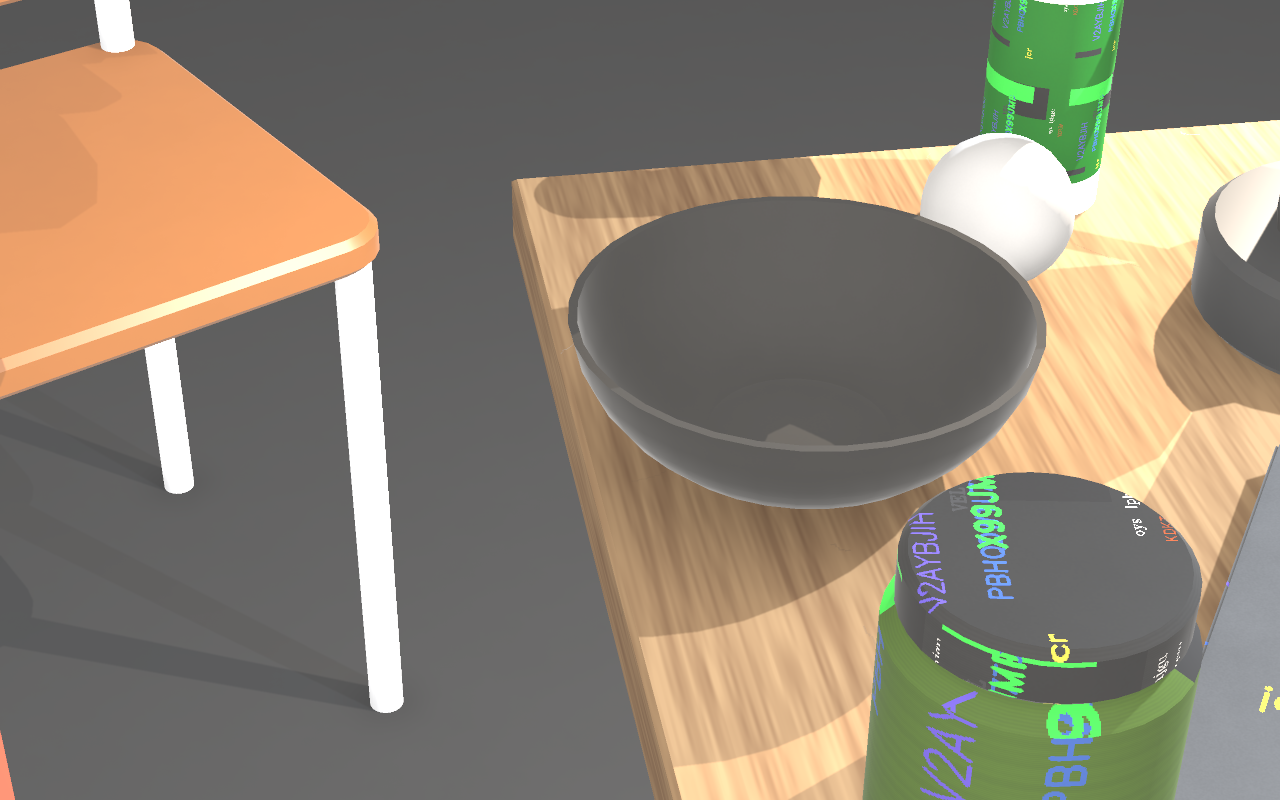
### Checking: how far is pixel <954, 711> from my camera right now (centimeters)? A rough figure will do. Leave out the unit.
45

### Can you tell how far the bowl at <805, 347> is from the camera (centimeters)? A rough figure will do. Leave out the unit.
77

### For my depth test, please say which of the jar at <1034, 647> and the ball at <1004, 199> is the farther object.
ball

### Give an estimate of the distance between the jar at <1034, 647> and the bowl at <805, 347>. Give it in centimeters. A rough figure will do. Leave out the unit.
34

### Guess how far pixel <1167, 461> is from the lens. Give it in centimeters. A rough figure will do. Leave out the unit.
73

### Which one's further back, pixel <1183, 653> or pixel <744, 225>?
pixel <744, 225>

